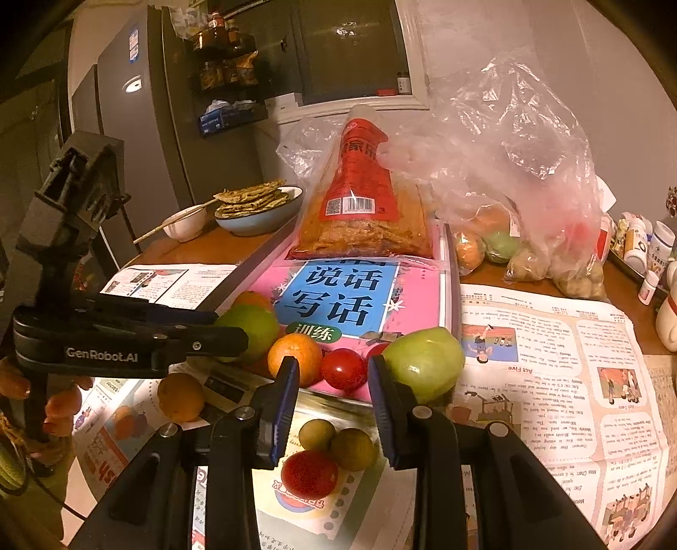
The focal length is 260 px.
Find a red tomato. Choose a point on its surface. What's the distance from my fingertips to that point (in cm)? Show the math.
Where the fingertips would meet: at (338, 367), depth ≈ 12.9 cm
Red tomato: at (344, 369), depth ≈ 16.1 cm
Forward = object depth − fingertip depth = 16.1 − 12.9 = 3.2 cm
Right of the fingertips ≈ 0.4 cm
Down from the fingertips ≈ 1.1 cm
Distance = √(forward² + right² + down²) = √(3.2² + 0.4² + 1.1²) = 3.4 cm
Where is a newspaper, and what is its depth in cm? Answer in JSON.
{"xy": [182, 285], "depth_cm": 34.7}
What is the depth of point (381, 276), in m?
0.278
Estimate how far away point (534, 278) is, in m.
0.237
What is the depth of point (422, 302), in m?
0.236
